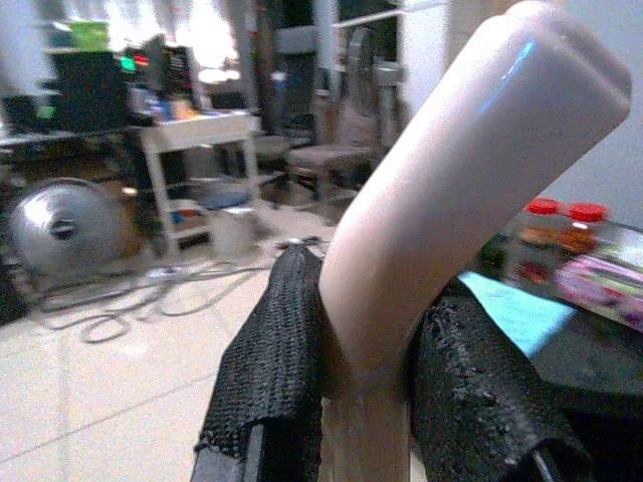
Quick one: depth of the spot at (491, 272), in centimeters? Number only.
93.1
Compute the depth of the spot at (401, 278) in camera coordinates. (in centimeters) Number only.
6.7
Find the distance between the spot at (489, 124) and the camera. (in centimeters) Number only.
6.3
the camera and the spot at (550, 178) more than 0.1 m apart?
No
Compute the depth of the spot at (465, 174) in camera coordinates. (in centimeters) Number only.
6.4
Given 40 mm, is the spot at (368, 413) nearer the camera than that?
No
